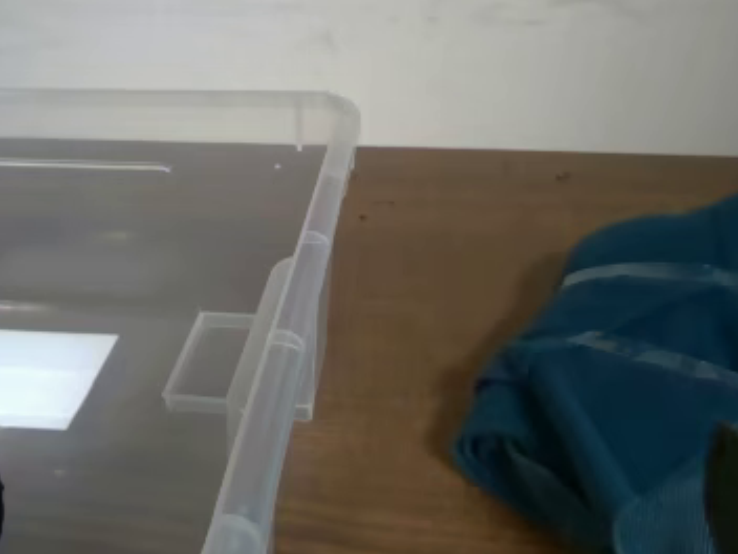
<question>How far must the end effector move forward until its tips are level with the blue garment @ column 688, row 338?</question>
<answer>~6.9 inches</answer>
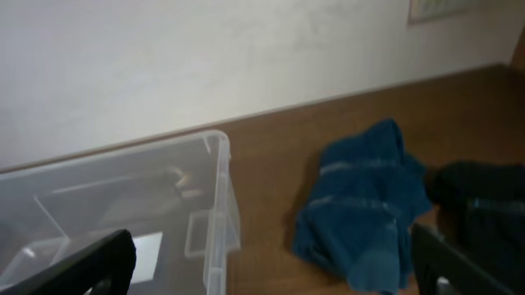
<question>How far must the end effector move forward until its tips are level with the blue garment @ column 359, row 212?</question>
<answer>~6.6 inches</answer>
